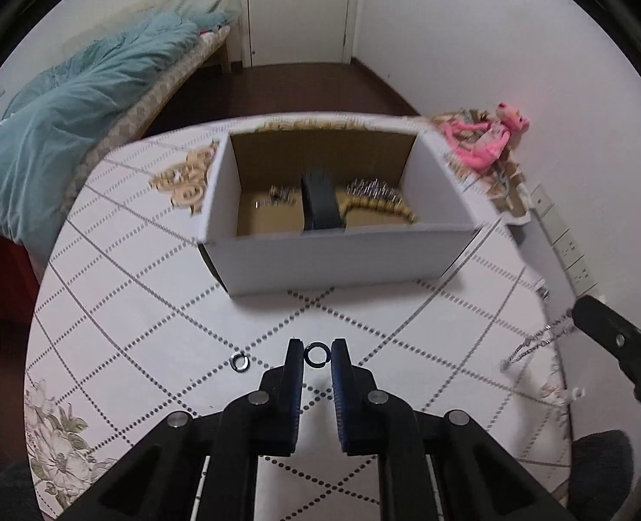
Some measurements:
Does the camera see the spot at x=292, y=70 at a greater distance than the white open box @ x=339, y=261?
yep

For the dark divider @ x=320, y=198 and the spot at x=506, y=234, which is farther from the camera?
spot at x=506, y=234

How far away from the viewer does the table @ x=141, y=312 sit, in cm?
18.1

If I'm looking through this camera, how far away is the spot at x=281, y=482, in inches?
4.9

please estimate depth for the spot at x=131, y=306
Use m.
0.183

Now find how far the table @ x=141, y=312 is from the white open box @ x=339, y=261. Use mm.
167

